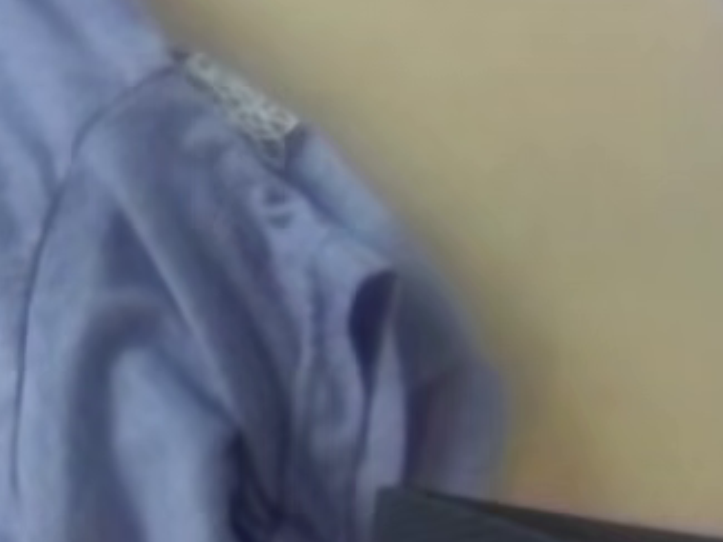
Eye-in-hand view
**Question:** Could you tell me how far apart the spot at 454,29 and the spot at 488,103 really are in cm?
**Answer:** 3.2

**Question:** depth from camera for the spot at 454,29
Report lengths in cm.
**Answer:** 29.4

**Question:** Depth of the spot at 383,334 from the viewer in cm?
**Answer:** 19.9

